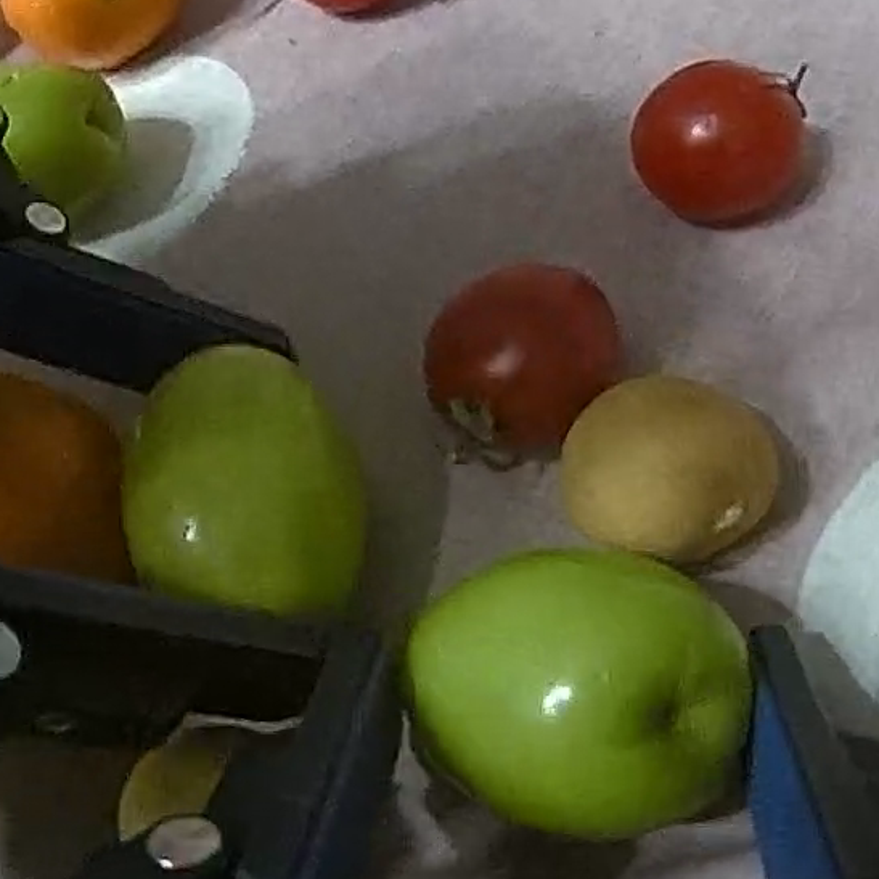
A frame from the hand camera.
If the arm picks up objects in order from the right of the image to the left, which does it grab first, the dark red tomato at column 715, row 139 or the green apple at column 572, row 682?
the dark red tomato
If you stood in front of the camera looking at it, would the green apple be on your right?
no
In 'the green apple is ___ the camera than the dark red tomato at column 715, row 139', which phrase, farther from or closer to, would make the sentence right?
closer to
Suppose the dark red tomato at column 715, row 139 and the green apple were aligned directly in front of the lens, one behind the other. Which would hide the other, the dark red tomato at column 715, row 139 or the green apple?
the green apple
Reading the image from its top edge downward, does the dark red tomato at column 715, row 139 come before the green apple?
yes
